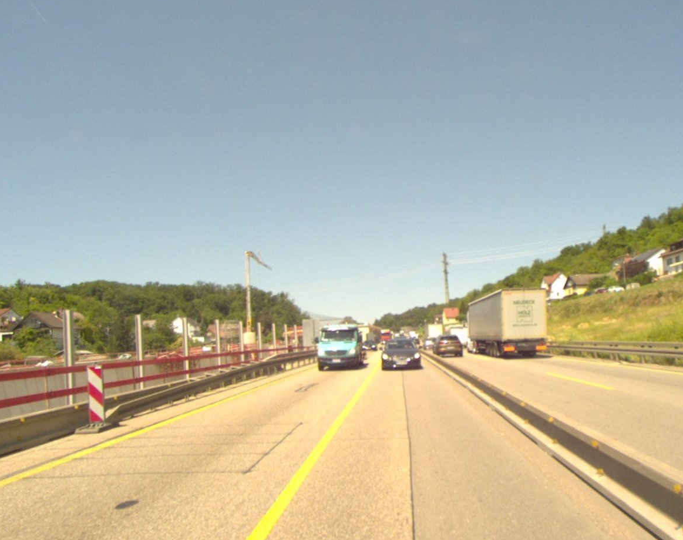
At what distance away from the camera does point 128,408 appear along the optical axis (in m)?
12.2

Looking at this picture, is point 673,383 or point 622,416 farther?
point 673,383

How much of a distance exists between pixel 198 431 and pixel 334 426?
2.62 metres

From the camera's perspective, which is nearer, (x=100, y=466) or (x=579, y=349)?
(x=100, y=466)

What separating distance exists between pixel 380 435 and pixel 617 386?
28.4ft

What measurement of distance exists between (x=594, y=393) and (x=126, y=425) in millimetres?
10819

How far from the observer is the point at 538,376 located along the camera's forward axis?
57.8 feet

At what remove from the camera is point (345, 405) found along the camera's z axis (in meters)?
12.9

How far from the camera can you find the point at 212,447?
27.9 feet

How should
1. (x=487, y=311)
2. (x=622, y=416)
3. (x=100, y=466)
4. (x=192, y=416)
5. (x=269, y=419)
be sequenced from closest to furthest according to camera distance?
(x=100, y=466), (x=622, y=416), (x=269, y=419), (x=192, y=416), (x=487, y=311)

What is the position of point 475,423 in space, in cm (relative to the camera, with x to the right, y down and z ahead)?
(249, 279, 930)

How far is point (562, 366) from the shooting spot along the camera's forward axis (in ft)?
71.4

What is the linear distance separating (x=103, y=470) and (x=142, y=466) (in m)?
0.49

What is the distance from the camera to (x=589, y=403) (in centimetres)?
1096

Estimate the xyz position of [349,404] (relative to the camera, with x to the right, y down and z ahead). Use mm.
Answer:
(236, 3339, 12968)

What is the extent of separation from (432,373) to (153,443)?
47.5 feet

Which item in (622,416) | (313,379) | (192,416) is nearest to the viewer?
(622,416)

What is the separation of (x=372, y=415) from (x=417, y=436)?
108 inches

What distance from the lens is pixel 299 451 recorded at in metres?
7.81

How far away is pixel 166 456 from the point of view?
8.04 m

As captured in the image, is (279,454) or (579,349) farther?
(579,349)

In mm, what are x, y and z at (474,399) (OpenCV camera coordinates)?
(3353, 3193, 12701)

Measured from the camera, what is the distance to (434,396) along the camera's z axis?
13.7 meters
